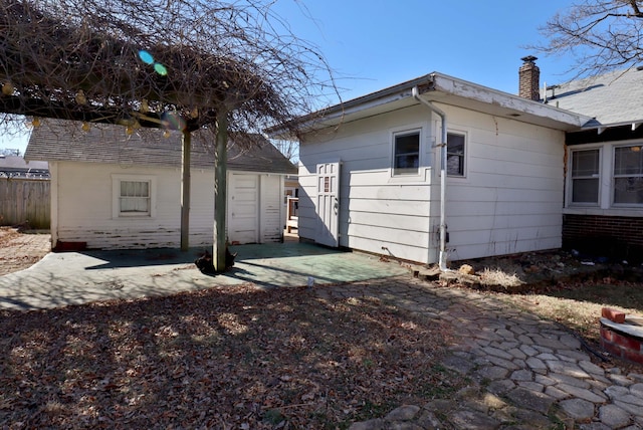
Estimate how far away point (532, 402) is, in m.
2.498
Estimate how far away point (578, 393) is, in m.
2.592
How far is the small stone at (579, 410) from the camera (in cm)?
239.5
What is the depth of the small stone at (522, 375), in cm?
284.6
